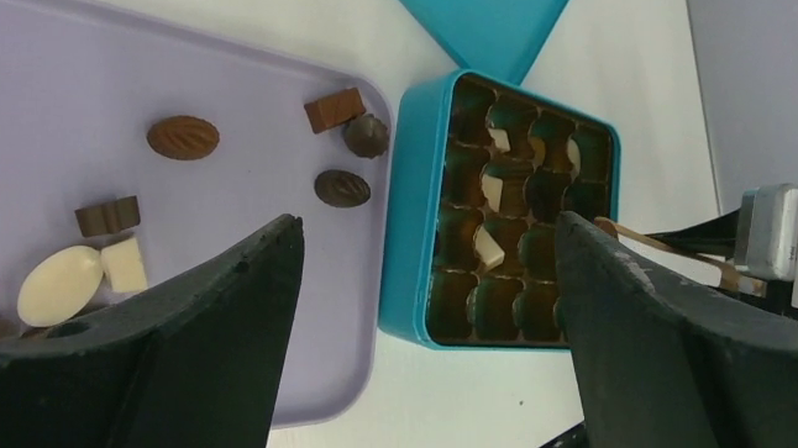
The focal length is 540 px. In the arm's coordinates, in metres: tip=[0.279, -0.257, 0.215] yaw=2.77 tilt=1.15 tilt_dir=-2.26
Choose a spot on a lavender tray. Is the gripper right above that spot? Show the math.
Lavender tray: pixel (46, 74)
Where the gripper would land: (232, 236)
Offset right in the picture ≈ -0.096 m
Offset up in the picture ≈ 0.079 m
Picture right, in the arm's axes = (cos(yaw), sin(yaw)) = (cos(2.77), sin(2.77)) = (-0.932, 0.363)
Picture up, in the arm's axes = (-sin(yaw), cos(yaw)) = (-0.363, -0.932)
Move = offset right × picture right + offset up × picture up = -0.096 × (-0.932, 0.363) + 0.079 × (-0.363, -0.932) = (0.061, -0.108) m
Goal = tip + move = (0.279, -0.257) + (0.061, -0.108) = (0.340, -0.365) m
Length of the move = √(0.061² + (-0.108)²) = 0.124 m
Lined up (within 0.02 m)? 0.124 ≥ 0.02, so no
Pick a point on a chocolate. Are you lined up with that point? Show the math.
Chocolate: pixel (366, 135)
Where the gripper would land: (232, 236)
Offset right in the picture ≈ 0.073 m
Offset up in the picture ≈ 0.065 m
Picture right, in the arm's axes = (cos(yaw), sin(yaw)) = (cos(2.77), sin(2.77)) = (-0.932, 0.363)
Picture up, in the arm's axes = (-sin(yaw), cos(yaw)) = (-0.363, -0.932)
Move = offset right × picture right + offset up × picture up = 0.073 × (-0.932, 0.363) + 0.065 × (-0.363, -0.932) = (-0.092, -0.034) m
Goal = tip + move = (0.279, -0.257) + (-0.092, -0.034) = (0.187, -0.291) m
Length of the move = √((-0.092)² + (-0.034)²) = 0.098 m
Lined up (within 0.02 m)? 0.098 ≥ 0.02, so no
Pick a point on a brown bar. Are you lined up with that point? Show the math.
Brown bar: pixel (336, 107)
Where the gripper would land: (232, 236)
Offset right in the picture ≈ 0.056 m
Offset up in the picture ≈ 0.082 m
Picture right, in the arm's axes = (cos(yaw), sin(yaw)) = (cos(2.77), sin(2.77)) = (-0.932, 0.363)
Picture up, in the arm's axes = (-sin(yaw), cos(yaw)) = (-0.363, -0.932)
Move = offset right × picture right + offset up × picture up = 0.056 × (-0.932, 0.363) + 0.082 × (-0.363, -0.932) = (-0.082, -0.056) m
Goal = tip + move = (0.279, -0.257) + (-0.082, -0.056) = (0.197, -0.313) m
Length of the move = √((-0.082)² + (-0.056)²) = 0.099 m
Lined up (within 0.02 m)? 0.099 ≥ 0.02, so no
